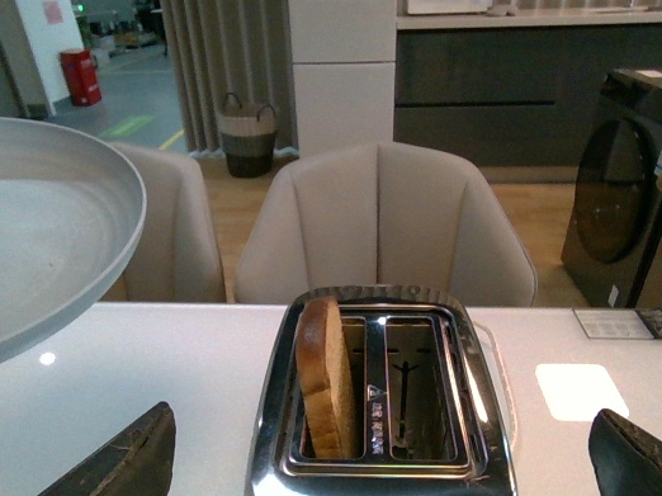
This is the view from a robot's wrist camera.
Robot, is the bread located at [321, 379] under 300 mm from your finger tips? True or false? true
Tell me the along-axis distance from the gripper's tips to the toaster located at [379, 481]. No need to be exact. about 118 mm
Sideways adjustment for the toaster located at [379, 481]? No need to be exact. right: 14 mm
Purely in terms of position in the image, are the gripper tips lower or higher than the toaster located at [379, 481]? higher
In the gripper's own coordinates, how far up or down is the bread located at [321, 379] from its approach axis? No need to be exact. down: 123 mm
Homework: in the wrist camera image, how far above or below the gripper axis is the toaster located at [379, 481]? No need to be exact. down: 151 mm
